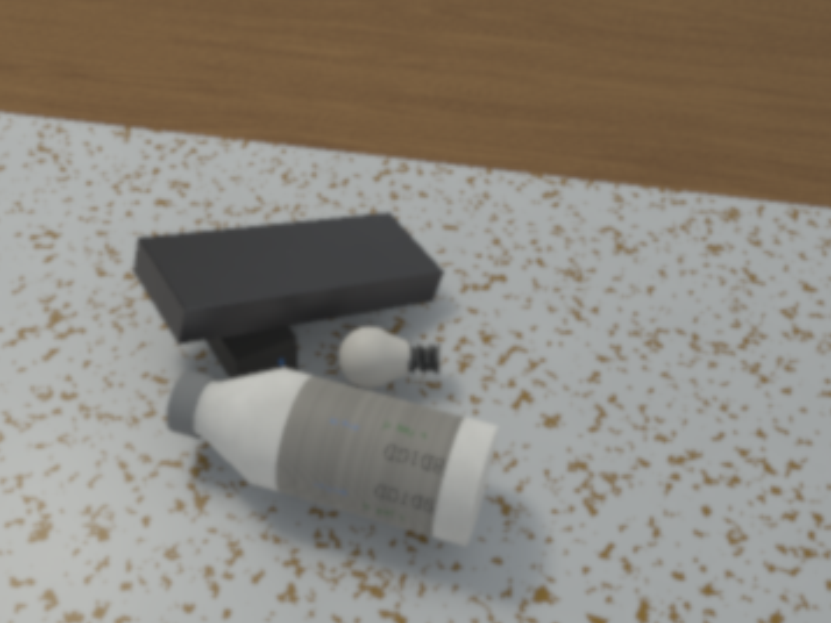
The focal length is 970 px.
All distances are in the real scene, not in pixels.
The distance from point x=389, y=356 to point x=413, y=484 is 93 mm.
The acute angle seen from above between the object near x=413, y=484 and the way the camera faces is 76 deg.
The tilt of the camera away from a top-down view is 45 deg.
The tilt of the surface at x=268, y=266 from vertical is 74 deg.
